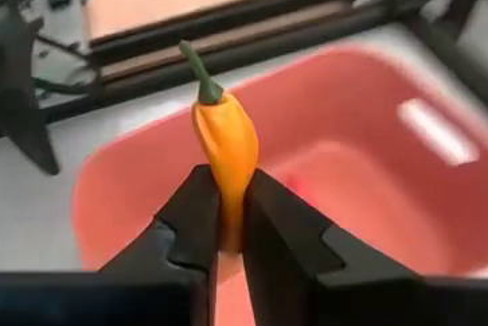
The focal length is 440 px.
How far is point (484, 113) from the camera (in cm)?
32.2
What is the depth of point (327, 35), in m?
0.392
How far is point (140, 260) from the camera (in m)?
0.061
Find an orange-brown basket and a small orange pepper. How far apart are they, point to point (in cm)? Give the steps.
Orange-brown basket: pixel (363, 171), depth ≈ 29.8 cm
Small orange pepper: pixel (226, 136), depth ≈ 9.8 cm
Difference in the image plane ≈ 11.8 cm
Depth difference = 29.8 - 9.8 = 20.0 cm
Straight-line distance = √(difference in the image plane² + depth difference²) = √(11.8² + 20.0²) = 23.2 cm
